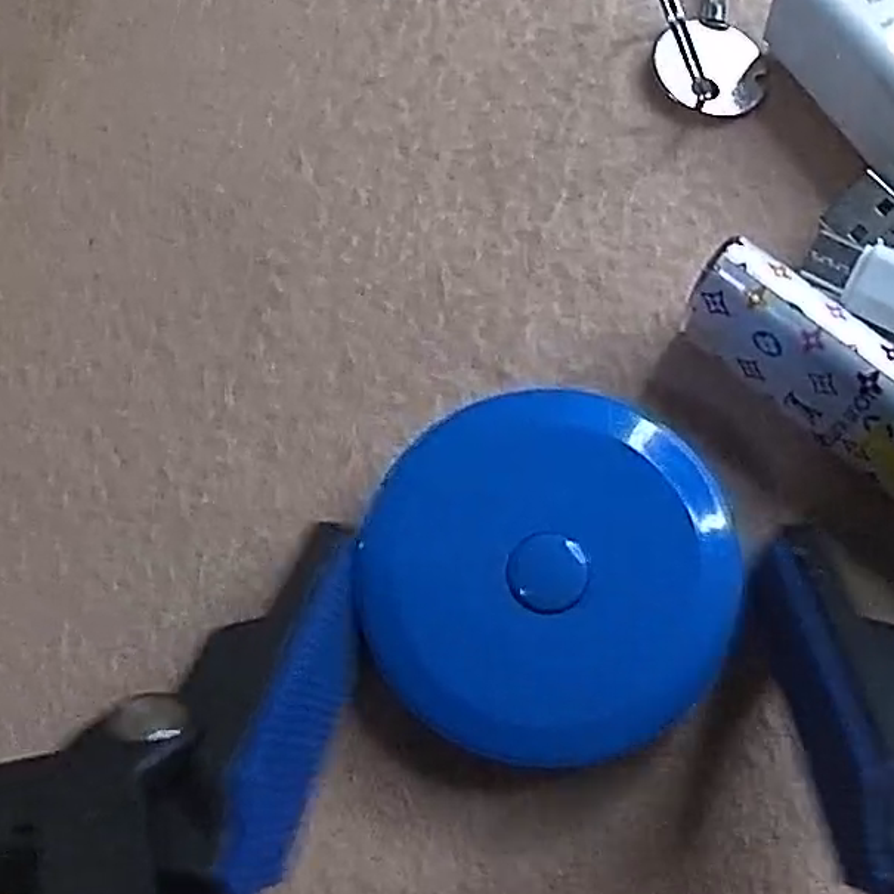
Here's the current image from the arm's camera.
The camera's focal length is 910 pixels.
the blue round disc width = 0.05 meters
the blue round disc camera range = 0.11 meters
